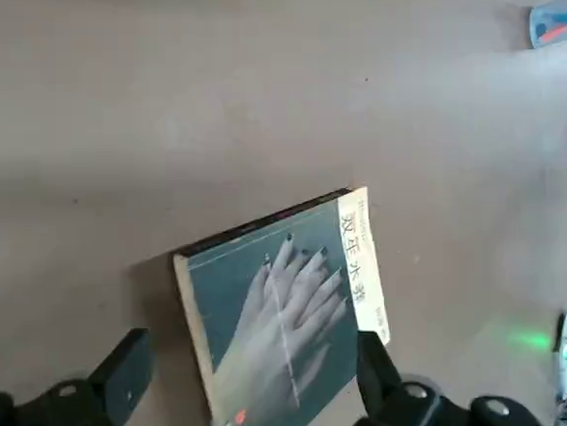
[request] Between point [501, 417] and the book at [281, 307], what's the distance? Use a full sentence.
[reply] A straight line from point [501, 417] to the book at [281, 307] would be 0.201 metres long.
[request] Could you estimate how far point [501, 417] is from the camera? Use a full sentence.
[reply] Point [501, 417] sits 0.088 metres from the camera.
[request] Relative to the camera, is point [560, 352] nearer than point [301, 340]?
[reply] No
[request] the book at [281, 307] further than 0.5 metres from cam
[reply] No
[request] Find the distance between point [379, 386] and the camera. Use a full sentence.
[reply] Measured from the camera, point [379, 386] is 0.108 metres away.
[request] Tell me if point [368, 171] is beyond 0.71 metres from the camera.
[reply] No
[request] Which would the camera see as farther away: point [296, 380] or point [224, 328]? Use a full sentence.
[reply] Of point [296, 380] and point [224, 328], the one sitting further away is point [296, 380].
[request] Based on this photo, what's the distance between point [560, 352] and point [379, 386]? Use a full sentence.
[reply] Point [560, 352] and point [379, 386] sit about 1.131 metres from each other.
